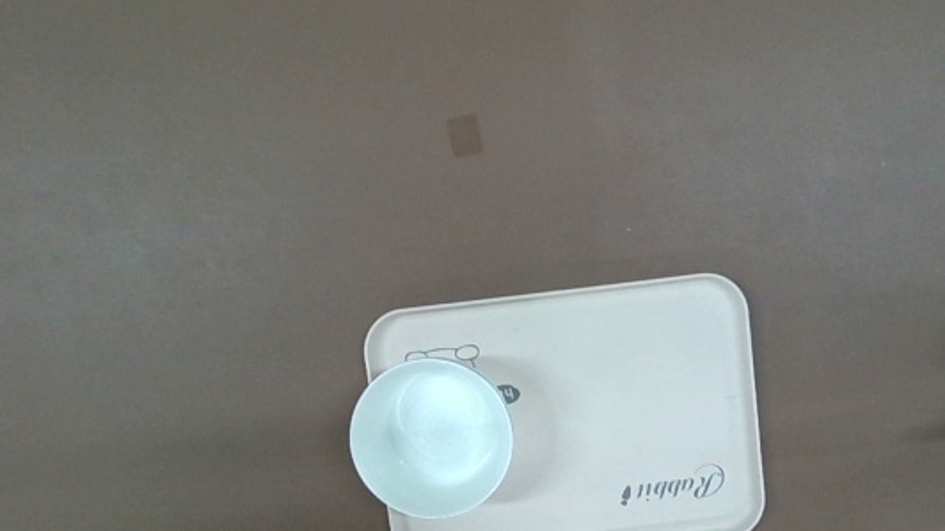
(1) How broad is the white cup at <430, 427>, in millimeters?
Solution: 119 mm
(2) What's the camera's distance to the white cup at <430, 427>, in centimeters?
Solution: 54.0 cm
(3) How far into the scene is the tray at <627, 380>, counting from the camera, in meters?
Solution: 0.554 m
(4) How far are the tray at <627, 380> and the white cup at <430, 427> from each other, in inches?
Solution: 6.3 in
